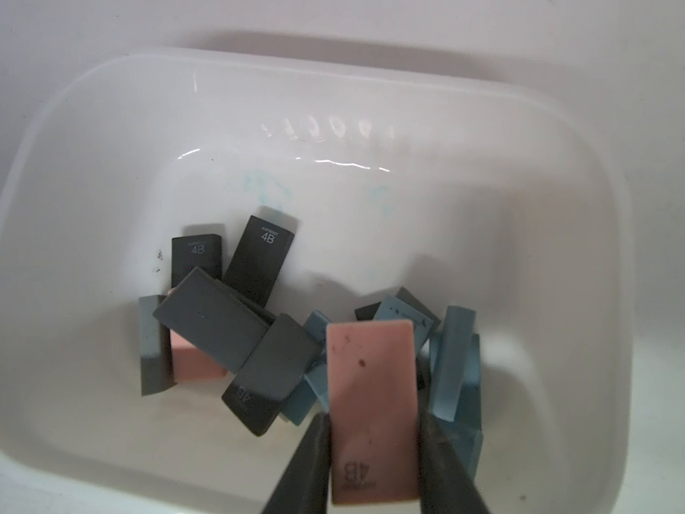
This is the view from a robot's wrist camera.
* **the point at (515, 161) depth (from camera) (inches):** 5.8
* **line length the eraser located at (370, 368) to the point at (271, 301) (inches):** 4.2
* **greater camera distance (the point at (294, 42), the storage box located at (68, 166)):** point at (294, 42)
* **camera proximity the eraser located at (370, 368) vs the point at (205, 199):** eraser located at (370, 368)
